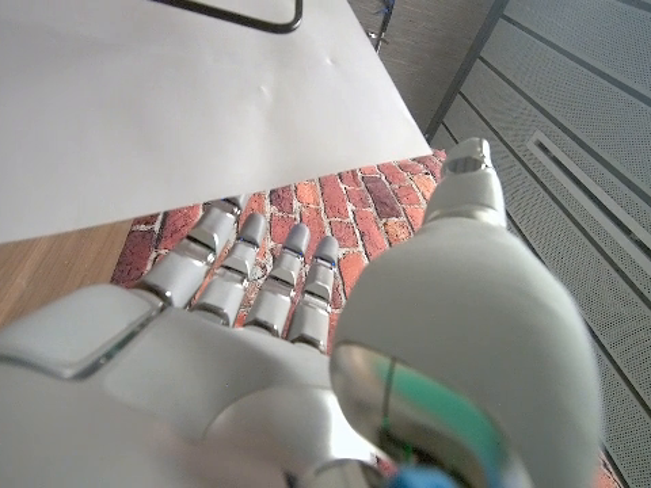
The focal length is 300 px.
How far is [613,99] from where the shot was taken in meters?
1.265

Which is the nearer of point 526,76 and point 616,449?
point 616,449

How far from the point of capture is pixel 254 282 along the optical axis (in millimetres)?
522

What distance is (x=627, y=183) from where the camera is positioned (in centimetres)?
119.0

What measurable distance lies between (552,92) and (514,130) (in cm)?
20.4

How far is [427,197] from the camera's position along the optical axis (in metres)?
0.842

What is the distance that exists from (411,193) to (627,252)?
89.4 centimetres

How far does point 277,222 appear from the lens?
25.41 inches

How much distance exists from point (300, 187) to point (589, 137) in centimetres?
127.7

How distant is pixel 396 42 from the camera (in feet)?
6.114

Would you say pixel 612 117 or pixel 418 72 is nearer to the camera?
pixel 612 117

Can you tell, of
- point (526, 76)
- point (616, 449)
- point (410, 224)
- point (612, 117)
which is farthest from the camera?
point (526, 76)

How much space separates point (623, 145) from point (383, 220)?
1.090 metres

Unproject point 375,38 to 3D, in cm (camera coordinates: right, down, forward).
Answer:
(27.0, -107.3, 178.6)

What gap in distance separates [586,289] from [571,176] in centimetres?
43.6

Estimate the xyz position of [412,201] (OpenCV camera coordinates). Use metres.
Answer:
(0.224, -0.102, 0.818)

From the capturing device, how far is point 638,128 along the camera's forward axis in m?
1.182

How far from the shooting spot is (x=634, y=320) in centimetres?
111.6

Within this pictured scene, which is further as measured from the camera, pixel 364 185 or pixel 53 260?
pixel 364 185

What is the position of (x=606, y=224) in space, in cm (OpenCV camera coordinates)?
(103.5, -6.4, 122.6)

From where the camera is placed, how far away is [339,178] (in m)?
0.832

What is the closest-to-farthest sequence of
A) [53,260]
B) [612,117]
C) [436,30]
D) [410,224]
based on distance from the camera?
[53,260] → [410,224] → [612,117] → [436,30]

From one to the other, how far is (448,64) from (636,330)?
1.614m
